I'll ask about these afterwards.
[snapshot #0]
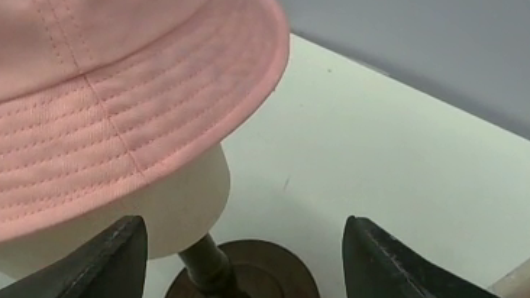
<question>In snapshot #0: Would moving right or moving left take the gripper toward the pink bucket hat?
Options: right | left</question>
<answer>left</answer>
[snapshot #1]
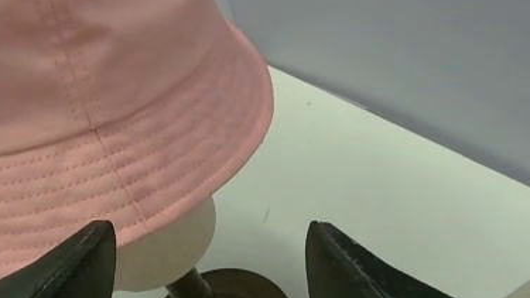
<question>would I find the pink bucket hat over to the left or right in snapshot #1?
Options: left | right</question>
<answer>left</answer>
